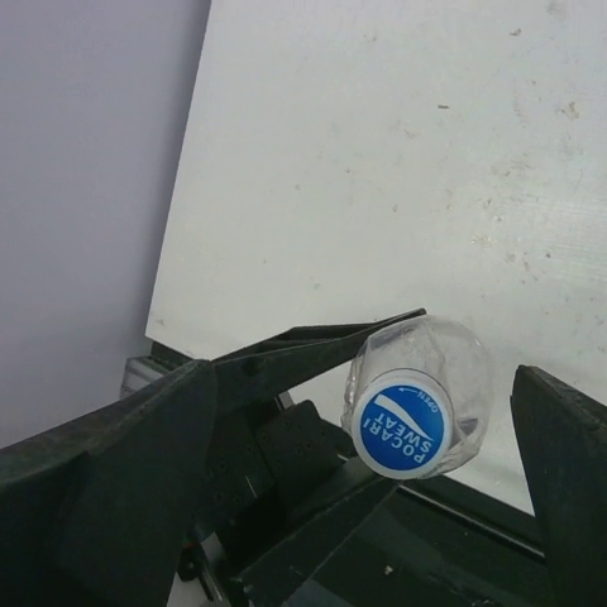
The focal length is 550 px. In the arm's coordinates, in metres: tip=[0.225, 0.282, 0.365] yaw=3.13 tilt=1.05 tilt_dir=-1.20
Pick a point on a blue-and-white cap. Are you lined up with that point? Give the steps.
Blue-and-white cap: at (401, 424)
Going straight down, the gripper lands at: (391, 367)
Error right in the image ≈ 0.004 m
Error up in the image ≈ -0.015 m
Image right, in the arm's axes = (cos(yaw), sin(yaw)) = (cos(3.13), sin(3.13)) = (-1.000, 0.012)
Image up, in the arm's axes = (-sin(yaw), cos(yaw)) = (-0.012, -1.000)
Move = error right * image right + error up * image up = 0.004 * (-1.000, 0.012) + (-0.015) * (-0.012, -1.000) = (-0.004, 0.015) m
New position = tip + move = (0.225, 0.282) + (-0.004, 0.015) = (0.221, 0.297) m
Length of the move = sqrt((-0.004)^2 + 0.015^2) = 0.016 m
Lined up (within 0.02 m)? 0.016 < 0.02, so yes
